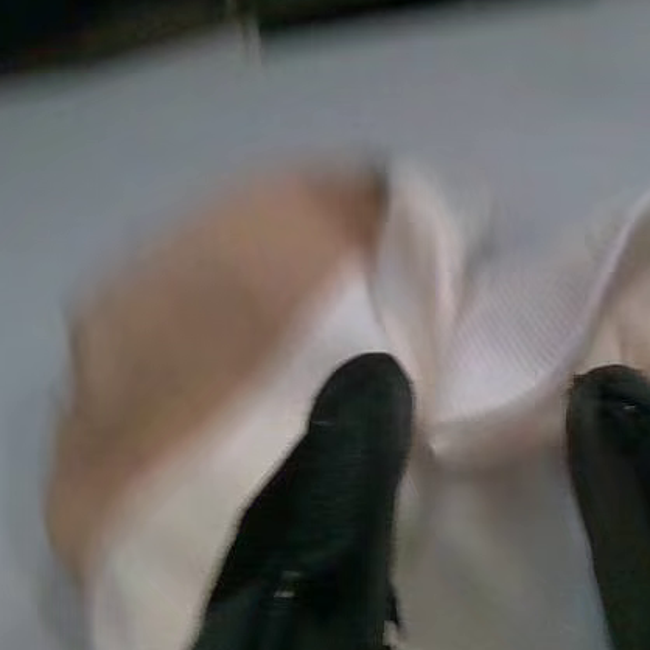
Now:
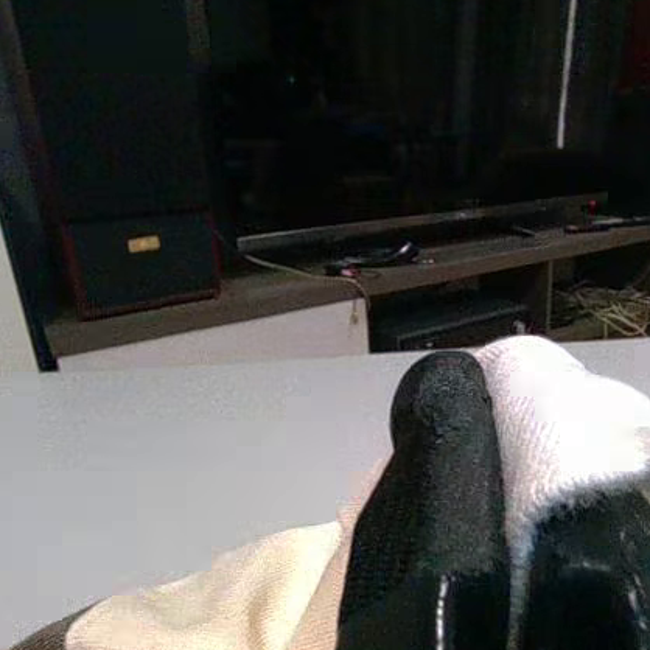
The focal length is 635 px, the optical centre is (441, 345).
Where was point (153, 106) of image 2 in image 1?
out of view
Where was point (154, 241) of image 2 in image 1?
out of view
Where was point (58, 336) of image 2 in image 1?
out of view
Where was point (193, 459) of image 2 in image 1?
[13, 175]
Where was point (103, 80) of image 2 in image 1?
out of view
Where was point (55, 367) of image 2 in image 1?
out of view
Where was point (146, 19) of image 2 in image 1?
out of view
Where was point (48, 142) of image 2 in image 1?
out of view
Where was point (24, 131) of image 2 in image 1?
out of view
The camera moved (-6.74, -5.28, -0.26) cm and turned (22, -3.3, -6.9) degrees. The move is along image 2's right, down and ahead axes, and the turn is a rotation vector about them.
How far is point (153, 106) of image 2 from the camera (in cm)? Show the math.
Match in image 1: out of view, so can't triangulate
Depth ≈ 92.6 cm
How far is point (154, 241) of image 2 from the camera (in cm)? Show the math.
Match in image 1: out of view, so can't triangulate
Depth ≈ 97.8 cm
